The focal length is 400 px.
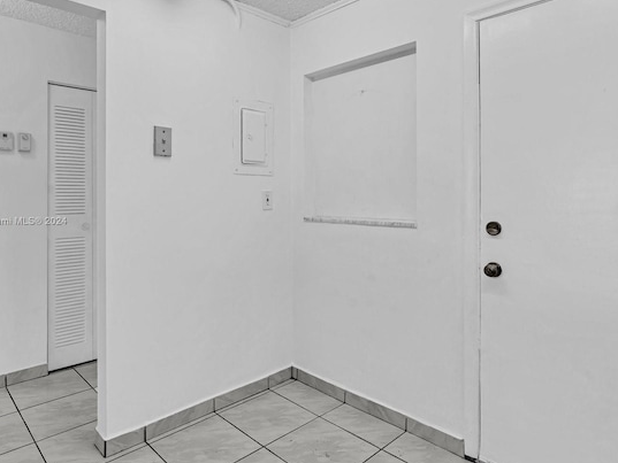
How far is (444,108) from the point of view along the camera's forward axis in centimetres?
195

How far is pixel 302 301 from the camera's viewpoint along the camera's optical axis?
106 inches

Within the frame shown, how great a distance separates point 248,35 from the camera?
7.86 feet

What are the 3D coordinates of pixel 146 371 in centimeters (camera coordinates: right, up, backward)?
(-81, -70, -200)

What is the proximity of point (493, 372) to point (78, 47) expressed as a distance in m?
3.25

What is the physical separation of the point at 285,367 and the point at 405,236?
4.12 feet

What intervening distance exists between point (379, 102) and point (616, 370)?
1618 mm

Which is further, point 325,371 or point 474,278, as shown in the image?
point 325,371

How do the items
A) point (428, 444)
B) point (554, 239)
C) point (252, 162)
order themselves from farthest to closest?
point (252, 162)
point (428, 444)
point (554, 239)

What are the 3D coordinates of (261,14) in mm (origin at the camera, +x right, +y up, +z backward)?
(-293, 1347, -2453)

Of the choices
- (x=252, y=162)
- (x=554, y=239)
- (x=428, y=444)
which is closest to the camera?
(x=554, y=239)

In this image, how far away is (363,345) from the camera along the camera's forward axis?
2353 mm

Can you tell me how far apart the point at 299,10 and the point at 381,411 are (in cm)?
240

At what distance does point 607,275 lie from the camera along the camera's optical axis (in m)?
1.55

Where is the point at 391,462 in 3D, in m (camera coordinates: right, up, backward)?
(0.37, -1.05, -1.89)

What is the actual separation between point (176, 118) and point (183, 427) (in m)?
1.63

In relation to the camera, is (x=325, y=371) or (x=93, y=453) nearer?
(x=93, y=453)

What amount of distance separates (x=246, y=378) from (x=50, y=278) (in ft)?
5.11

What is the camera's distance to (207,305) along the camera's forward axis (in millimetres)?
2265

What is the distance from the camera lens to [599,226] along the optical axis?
5.13 feet

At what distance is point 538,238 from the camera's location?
1698 millimetres

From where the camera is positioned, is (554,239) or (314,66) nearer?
(554,239)

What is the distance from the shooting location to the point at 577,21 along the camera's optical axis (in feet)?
5.14
